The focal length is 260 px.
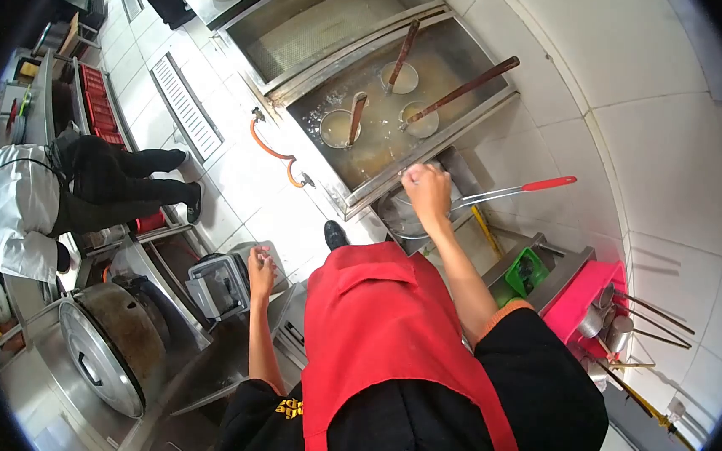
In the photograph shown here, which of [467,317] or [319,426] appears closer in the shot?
[319,426]

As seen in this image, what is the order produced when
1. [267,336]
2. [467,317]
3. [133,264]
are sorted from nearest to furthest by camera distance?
[467,317], [267,336], [133,264]

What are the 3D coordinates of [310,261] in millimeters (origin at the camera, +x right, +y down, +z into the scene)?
(-305, 214, 1527)

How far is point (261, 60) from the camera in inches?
24.85

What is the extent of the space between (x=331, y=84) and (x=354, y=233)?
0.998m

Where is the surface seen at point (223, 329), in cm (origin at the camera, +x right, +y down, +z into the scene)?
(-86.8, 64.6, 136.6)

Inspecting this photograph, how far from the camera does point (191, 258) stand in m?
1.344

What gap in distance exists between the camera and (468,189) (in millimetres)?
713

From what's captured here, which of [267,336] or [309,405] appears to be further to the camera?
[267,336]

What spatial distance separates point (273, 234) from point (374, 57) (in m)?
1.166

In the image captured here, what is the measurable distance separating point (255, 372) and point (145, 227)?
1.193m

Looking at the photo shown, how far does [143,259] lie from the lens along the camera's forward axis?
0.820 metres

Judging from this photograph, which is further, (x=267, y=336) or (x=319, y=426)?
(x=267, y=336)

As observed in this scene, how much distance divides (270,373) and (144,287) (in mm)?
857

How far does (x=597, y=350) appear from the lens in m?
0.579

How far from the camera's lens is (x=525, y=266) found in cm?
92.3

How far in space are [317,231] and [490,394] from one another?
1431 mm

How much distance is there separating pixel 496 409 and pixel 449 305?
283 millimetres

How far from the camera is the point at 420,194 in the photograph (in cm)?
47.6

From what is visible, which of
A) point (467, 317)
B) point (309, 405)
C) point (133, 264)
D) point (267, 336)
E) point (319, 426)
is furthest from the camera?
point (133, 264)

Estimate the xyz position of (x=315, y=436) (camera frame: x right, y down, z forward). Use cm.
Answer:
(-4.5, 19.8, 18.1)

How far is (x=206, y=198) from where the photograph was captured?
1.388 m

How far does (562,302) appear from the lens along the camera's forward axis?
0.611 meters
